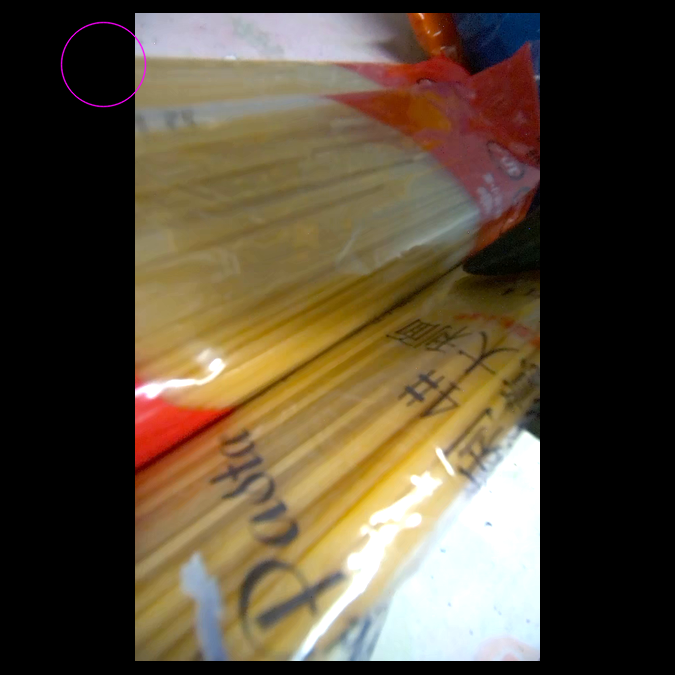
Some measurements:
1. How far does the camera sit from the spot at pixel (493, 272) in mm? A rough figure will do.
88
